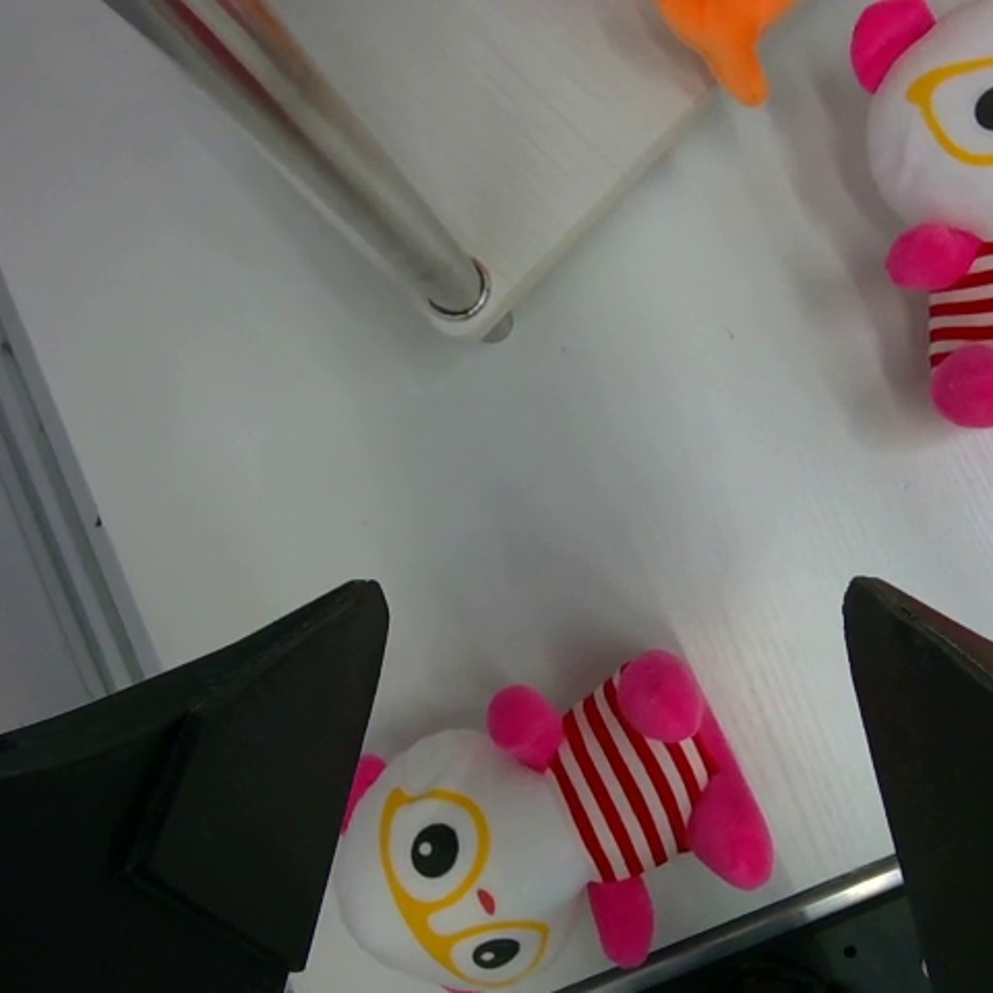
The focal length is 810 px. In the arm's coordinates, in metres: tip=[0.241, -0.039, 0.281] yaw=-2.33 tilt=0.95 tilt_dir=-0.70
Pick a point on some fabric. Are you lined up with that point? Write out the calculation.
Fabric: at (629, 787)
Going straight down, the gripper lands at: (660, 573)
Gap right in the picture ≈ -0.011 m
Gap up in the picture ≈ -0.090 m
Picture right, in the arm's axes = (cos(yaw), sin(yaw)) = (cos(-2.33), sin(-2.33)) = (-0.688, -0.725)
Picture up, in the arm's axes = (-sin(yaw), cos(yaw)) = (0.725, -0.688)
Move = gap right × picture right + gap up × picture up = -0.011 × (-0.688, -0.725) + (-0.090) × (0.725, -0.688) = (-0.058, 0.070) m
Target = tip + move = (0.241, -0.039) + (-0.058, 0.070) = (0.183, 0.031) m
Distance to move = √((-0.058)² + 0.070²) = 0.091 m
Lined up (within 0.02 m)? 0.091 ≥ 0.02, so no
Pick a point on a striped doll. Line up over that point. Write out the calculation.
Striped doll: at (478, 836)
Going straight down, the gripper lands at: (660, 573)
Gap right in the picture ≈ -0.072 m
Gap up in the picture ≈ -0.107 m
Picture right, in the arm's axes = (cos(yaw), sin(yaw)) = (cos(-2.33), sin(-2.33)) = (-0.688, -0.725)
Picture up, in the arm's axes = (-sin(yaw), cos(yaw)) = (0.725, -0.688)
Move = gap right × picture right + gap up × picture up = -0.072 × (-0.688, -0.725) + (-0.107) × (0.725, -0.688) = (-0.028, 0.126) m
Target = tip + move = (0.241, -0.039) + (-0.028, 0.126) = (0.213, 0.087) m
Distance to move = √((-0.028)² + 0.126²) = 0.129 m
Lined up before the move (within 0.02 m)? 0.129 ≥ 0.02, so no
